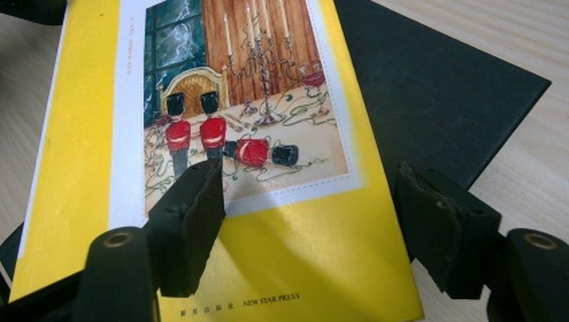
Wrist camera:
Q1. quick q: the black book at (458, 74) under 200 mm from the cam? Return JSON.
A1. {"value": true}

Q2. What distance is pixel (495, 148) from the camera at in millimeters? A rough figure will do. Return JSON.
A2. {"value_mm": 106}

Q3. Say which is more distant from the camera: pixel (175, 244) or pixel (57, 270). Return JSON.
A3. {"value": "pixel (57, 270)"}

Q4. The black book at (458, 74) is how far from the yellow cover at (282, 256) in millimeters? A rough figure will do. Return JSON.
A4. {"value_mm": 100}

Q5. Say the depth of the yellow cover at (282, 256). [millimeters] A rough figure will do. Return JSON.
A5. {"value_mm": 89}

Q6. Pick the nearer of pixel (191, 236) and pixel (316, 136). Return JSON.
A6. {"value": "pixel (191, 236)"}

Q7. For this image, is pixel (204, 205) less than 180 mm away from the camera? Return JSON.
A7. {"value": true}

